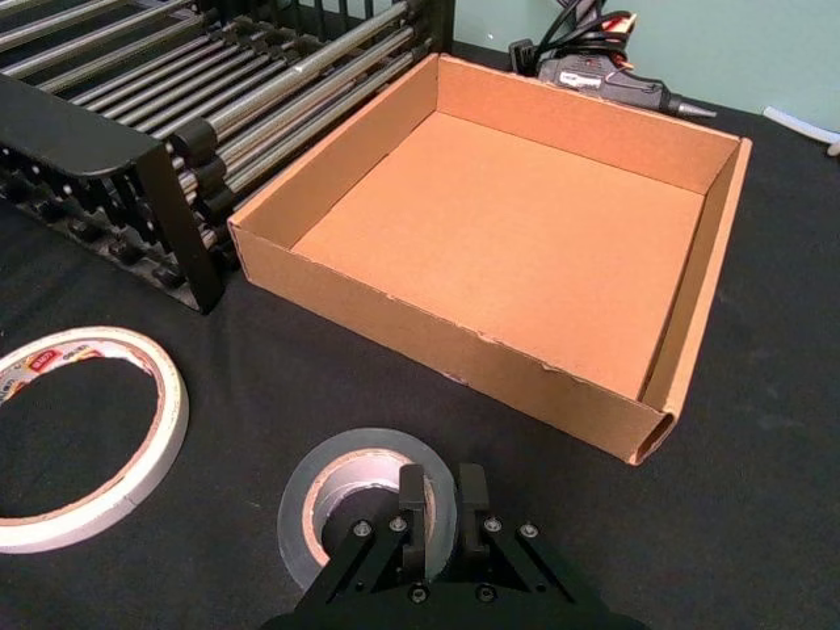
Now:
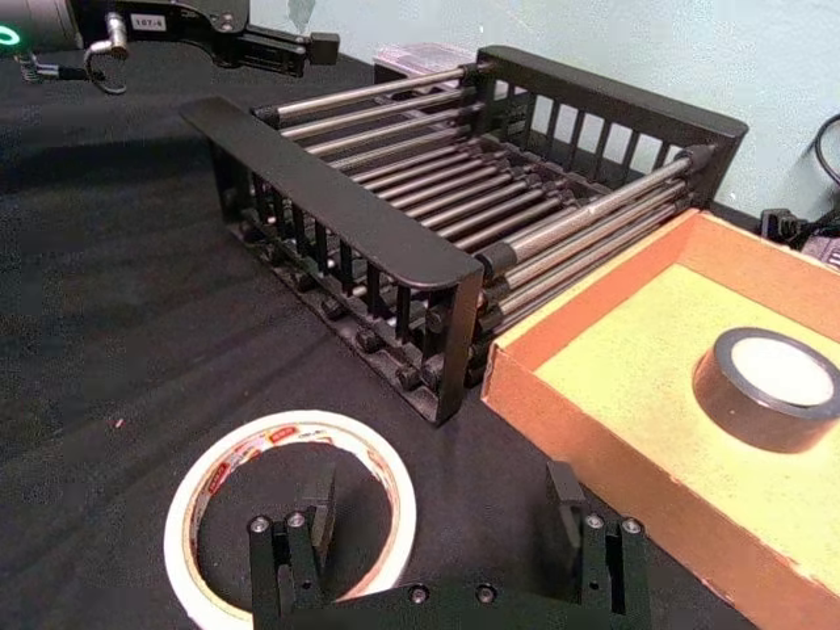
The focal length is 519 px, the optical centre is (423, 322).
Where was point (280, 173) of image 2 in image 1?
out of view
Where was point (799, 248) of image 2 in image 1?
[536, 74]
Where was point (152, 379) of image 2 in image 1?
out of view
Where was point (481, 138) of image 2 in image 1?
[235, 22]
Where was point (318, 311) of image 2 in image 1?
[71, 237]
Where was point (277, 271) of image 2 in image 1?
[20, 207]
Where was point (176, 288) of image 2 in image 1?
out of view
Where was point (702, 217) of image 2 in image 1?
[442, 60]
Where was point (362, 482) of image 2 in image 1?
[136, 380]
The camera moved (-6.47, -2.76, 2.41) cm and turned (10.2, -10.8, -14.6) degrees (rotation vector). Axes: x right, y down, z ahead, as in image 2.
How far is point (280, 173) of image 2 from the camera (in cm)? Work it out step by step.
Same point in image 1: out of view, so can't triangulate
Estimated depth ~ 23.4 cm
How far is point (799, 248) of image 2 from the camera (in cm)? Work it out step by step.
Same point in image 1: (536, 74)
Lens distortion: small
Without the rotation = (536, 74) rotated by (-10.2, 10.8, 14.6) degrees = (682, 214)
Shift in x = 682 - 799 = -117 px
Pixels from centre = 682 - 423 = 259 px
Depth = (focal length * move right - pixels from centre * move ahead) / shift = (519 * (-6.47) - 259 * 2.41) / (-117) = (-3357.93 - 624.19) / (-117) = -3982.12 / (-117) = 34.0 cm
